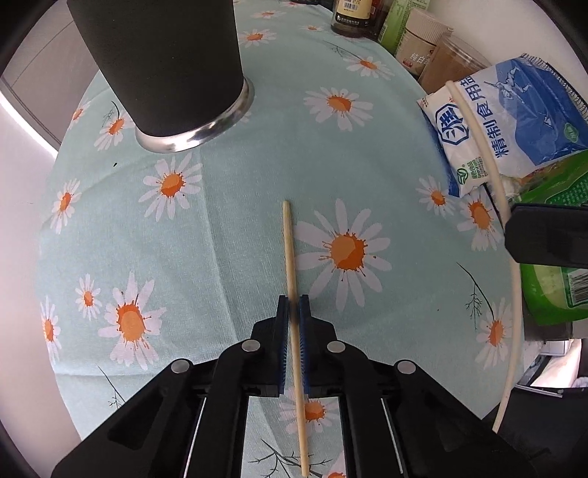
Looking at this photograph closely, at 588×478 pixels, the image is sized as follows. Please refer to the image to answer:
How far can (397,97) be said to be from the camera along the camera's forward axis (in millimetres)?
179

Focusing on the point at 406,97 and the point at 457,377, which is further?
the point at 406,97

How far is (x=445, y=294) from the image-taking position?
5.27 inches

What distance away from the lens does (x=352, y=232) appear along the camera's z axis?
0.142 m

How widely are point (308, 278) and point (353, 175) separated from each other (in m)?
0.079

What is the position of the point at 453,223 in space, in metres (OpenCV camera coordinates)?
(0.124, -0.017, 0.147)

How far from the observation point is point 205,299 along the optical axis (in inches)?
5.02

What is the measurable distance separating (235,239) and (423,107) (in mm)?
216

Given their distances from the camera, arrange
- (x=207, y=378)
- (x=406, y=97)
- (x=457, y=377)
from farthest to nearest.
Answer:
(x=406, y=97)
(x=457, y=377)
(x=207, y=378)

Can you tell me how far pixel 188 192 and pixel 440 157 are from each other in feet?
0.686

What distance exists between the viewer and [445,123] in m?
0.145

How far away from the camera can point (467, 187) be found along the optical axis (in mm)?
149

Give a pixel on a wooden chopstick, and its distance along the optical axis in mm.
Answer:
(289, 250), 135 mm

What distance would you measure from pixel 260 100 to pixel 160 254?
0.491ft

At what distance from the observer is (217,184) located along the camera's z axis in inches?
5.75

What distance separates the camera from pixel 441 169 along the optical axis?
0.522ft

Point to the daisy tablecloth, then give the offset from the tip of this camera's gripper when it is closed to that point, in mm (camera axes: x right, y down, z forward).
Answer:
(257, 154), offset (-27, -100, 22)

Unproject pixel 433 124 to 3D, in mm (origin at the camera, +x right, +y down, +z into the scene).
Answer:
(133, -117, 166)

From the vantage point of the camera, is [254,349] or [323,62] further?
[323,62]
